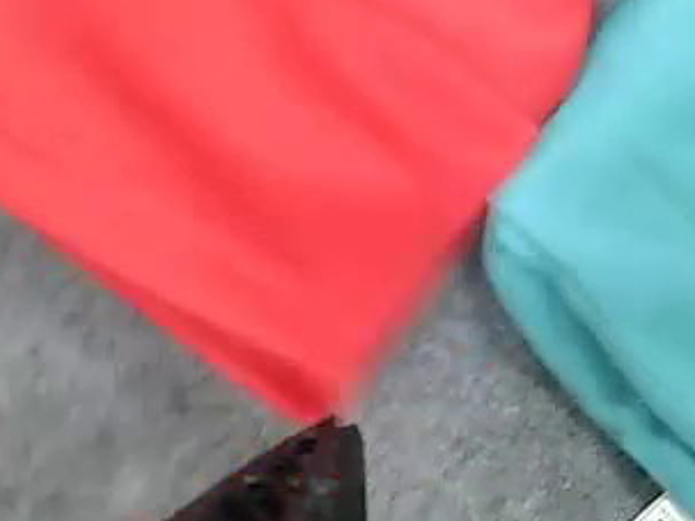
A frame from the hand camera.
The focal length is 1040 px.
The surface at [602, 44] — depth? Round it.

~10 inches

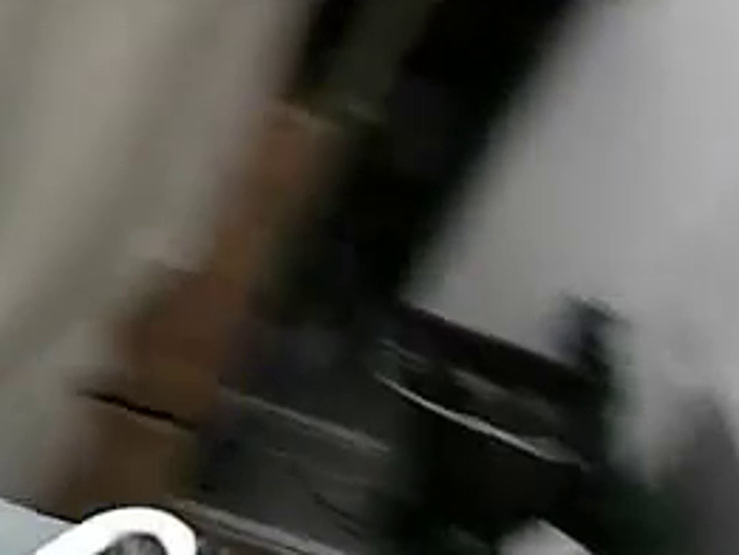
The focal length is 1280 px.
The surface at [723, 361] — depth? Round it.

~49 inches

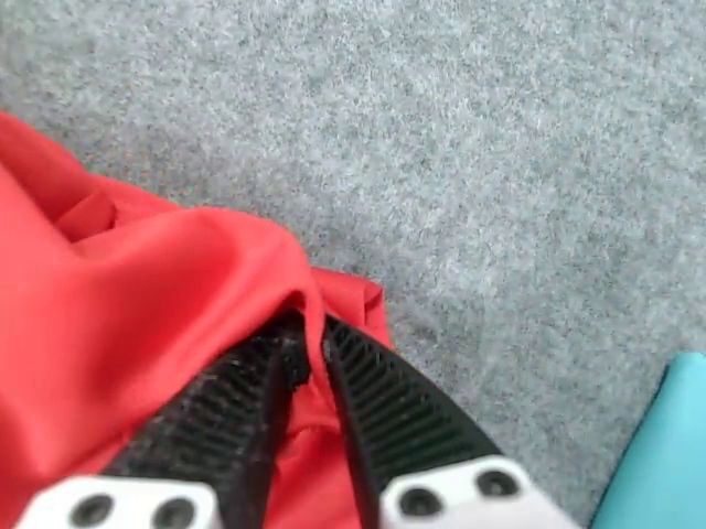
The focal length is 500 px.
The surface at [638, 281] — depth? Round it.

~7 inches

